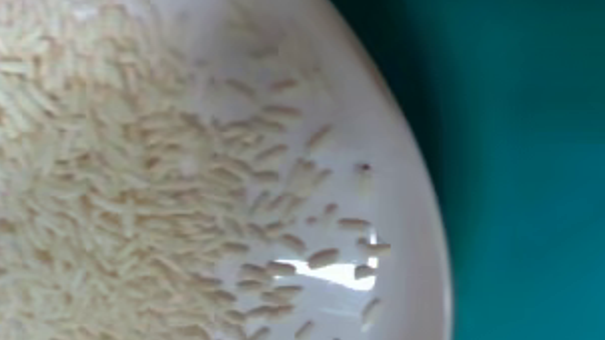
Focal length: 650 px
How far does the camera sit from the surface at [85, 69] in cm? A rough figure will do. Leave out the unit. 13
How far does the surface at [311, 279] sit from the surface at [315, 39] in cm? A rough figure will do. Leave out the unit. 5
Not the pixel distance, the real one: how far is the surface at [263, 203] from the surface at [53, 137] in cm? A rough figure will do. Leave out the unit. 4
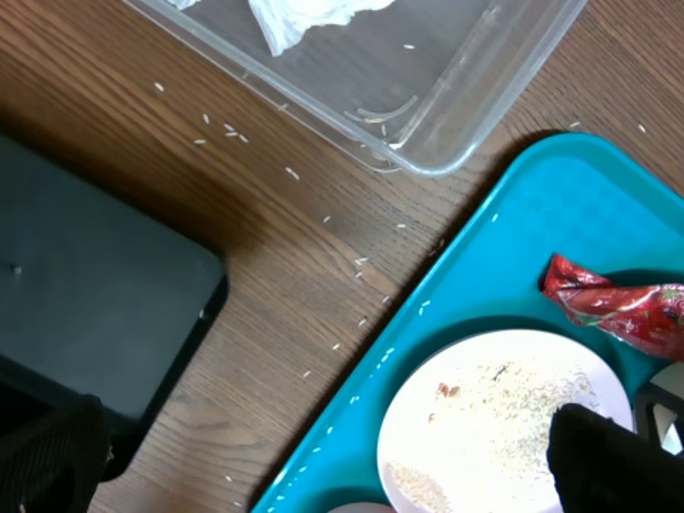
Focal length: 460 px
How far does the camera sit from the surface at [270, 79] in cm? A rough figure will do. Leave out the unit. 28
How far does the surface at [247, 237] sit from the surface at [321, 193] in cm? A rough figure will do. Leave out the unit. 6
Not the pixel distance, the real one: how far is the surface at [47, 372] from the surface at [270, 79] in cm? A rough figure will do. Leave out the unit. 26
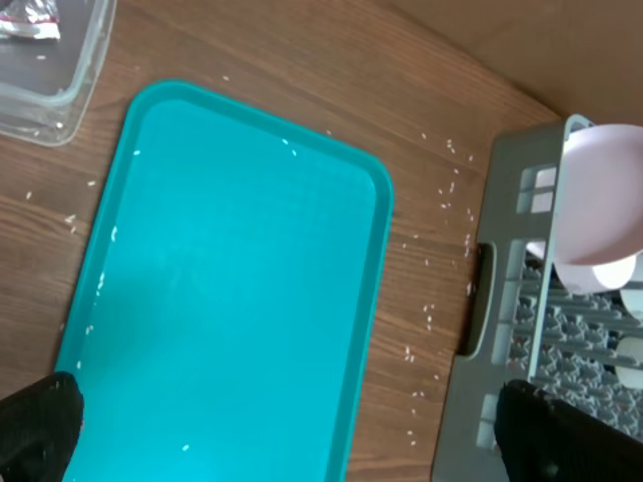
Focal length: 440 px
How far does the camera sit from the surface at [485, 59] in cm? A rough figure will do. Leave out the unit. 62
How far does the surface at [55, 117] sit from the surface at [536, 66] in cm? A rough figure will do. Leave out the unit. 59
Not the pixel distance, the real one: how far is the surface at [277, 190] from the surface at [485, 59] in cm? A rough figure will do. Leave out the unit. 37
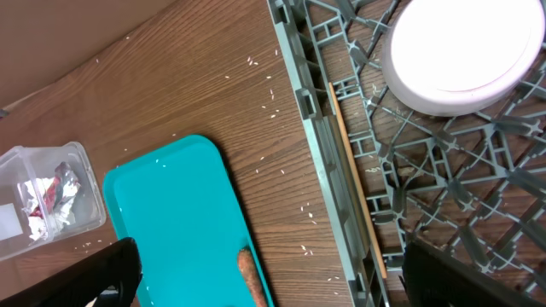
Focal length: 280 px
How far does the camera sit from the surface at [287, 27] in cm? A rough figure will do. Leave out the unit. 27
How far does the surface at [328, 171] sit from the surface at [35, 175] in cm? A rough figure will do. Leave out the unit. 53
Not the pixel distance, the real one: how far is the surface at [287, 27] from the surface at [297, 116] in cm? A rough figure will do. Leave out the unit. 13
